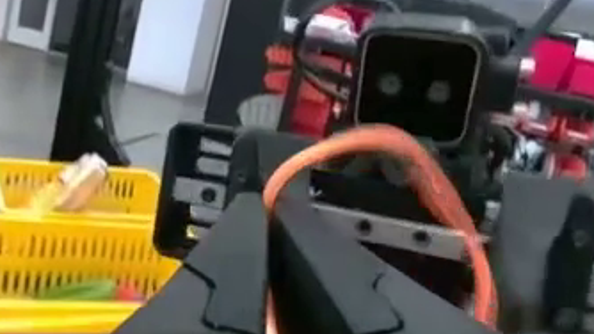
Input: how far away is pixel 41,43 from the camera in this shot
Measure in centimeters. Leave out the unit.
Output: 468.4
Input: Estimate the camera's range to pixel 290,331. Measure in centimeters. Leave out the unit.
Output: 8.8
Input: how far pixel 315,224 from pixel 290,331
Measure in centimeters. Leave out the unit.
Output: 1.6
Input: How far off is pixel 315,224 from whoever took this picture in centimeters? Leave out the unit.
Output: 9.1
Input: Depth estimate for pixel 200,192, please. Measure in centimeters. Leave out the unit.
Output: 22.5
